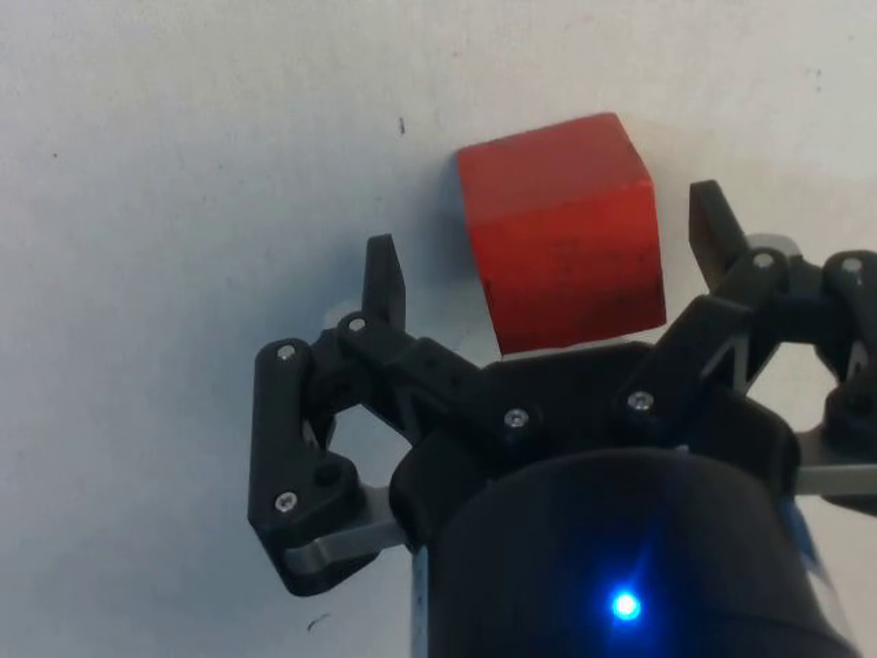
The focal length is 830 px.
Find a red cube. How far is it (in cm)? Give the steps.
Location: (562, 222)
Endpoints: (476, 258), (655, 213)
Apparent size = sqrt((655 - 476)^2 + (258 - 213)^2) = 185 px
Physical size: about 4.9 cm
Distance from the camera = focal length * physical size / apparent size = 830 * 4.9 / 185 = 22.0 cm
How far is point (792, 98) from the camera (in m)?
0.26
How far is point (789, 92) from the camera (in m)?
0.26
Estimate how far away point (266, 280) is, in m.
0.29
